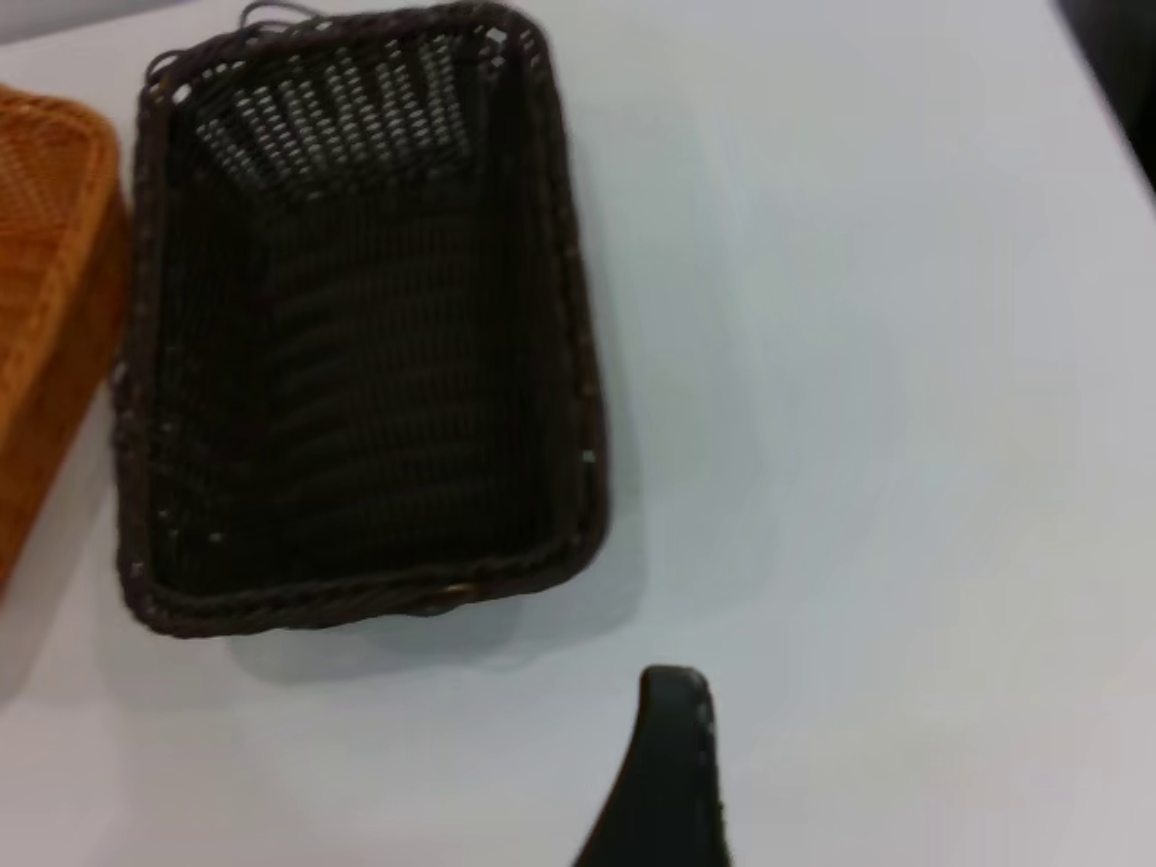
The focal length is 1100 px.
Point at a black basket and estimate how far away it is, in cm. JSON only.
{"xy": [354, 344], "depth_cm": 59.2}
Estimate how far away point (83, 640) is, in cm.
54.6
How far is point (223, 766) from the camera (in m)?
0.510
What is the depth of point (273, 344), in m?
0.600
